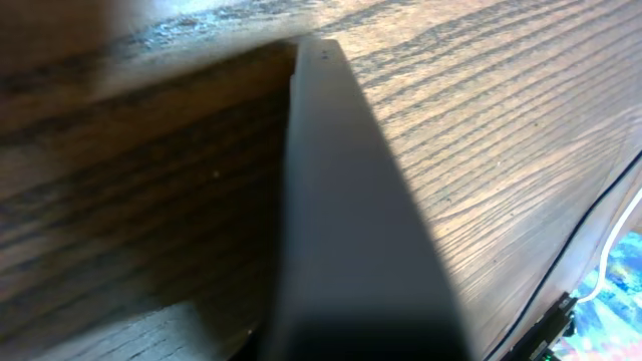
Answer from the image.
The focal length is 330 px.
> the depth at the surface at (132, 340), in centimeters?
8.0 cm
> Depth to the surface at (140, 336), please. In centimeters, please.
8.1 cm
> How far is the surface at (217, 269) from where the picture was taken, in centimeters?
8.6 cm
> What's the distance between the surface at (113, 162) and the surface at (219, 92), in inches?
0.9 in
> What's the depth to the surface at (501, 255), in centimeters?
23.0 cm
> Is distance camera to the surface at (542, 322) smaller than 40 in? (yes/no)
yes
